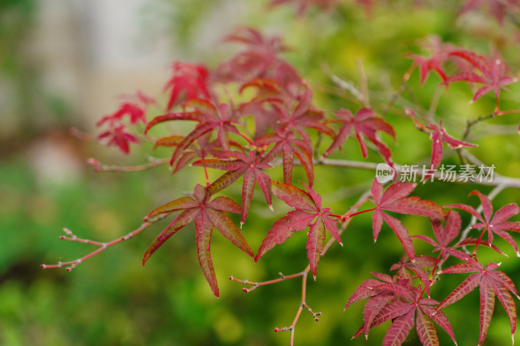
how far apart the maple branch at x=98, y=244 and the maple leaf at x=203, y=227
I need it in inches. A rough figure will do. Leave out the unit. 3
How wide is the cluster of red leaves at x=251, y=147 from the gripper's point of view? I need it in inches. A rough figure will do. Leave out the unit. 8
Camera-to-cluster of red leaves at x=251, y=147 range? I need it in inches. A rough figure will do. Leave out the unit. 16
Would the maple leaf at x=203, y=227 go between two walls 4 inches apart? yes
